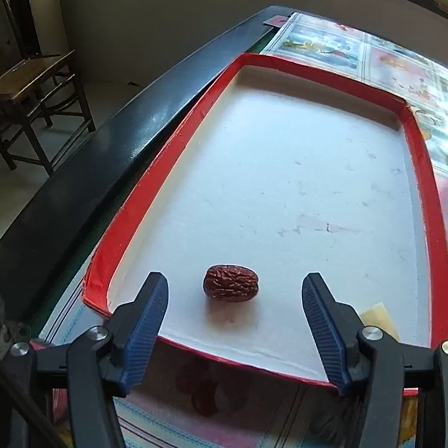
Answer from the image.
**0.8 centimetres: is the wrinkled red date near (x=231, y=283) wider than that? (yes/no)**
yes

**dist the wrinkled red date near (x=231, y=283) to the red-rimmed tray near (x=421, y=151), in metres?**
roughly 0.206 metres

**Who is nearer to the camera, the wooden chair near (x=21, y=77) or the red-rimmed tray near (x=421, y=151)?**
the red-rimmed tray

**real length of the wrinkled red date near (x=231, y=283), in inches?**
roughly 1.1 inches

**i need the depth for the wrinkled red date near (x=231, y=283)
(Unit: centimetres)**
roughly 13.9 centimetres

